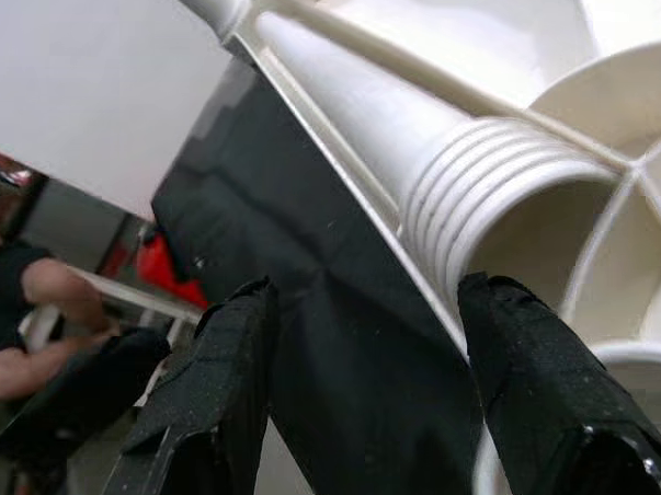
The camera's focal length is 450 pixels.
Where along the depth axis is the spot at column 40, row 471, counting from the camera? Use a full sentence.
Answer: From the lens, the spot at column 40, row 471 is about 0.160 meters away.
In this picture, how far from the camera is the spot at column 606, row 226? Use a full sentence.
Answer: The spot at column 606, row 226 sits 0.083 meters from the camera.
Work out how far the spot at column 561, row 407 is from the camera's viewpoint. Use a full sentence.
Answer: The depth of the spot at column 561, row 407 is 0.062 meters.
is the spot at column 504, row 335 behind the spot at column 106, row 372 depth-wise
Answer: nope
how far apart the spot at column 504, row 335 and the spot at column 561, row 407
Use a full sentence.
Answer: The 3D distance between the spot at column 504, row 335 and the spot at column 561, row 407 comes to 0.016 meters.
Give me the range from the camera to the spot at column 525, row 371. Use a full sentence.
Answer: The distance from the camera to the spot at column 525, row 371 is 0.069 meters.
Depth to the spot at column 198, row 371, please. Use a full sentence.
Answer: Relative to the camera, the spot at column 198, row 371 sits at a depth of 0.068 meters.
how far the spot at column 198, row 371 from the spot at column 606, row 226
Use a full sentence.
Answer: The distance from the spot at column 198, row 371 to the spot at column 606, row 226 is 0.078 meters.
